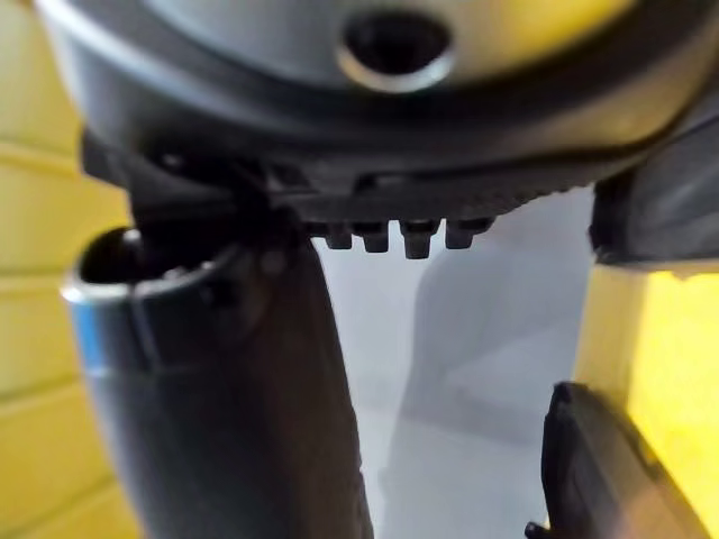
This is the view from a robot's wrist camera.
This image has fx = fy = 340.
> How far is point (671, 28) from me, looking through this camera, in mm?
49 mm.
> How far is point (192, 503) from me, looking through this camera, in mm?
61 mm.
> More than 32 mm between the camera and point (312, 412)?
Yes.
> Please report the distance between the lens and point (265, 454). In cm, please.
6.1 cm.
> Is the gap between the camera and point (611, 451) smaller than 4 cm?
No.
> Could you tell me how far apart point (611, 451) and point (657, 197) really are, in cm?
6.4 cm.
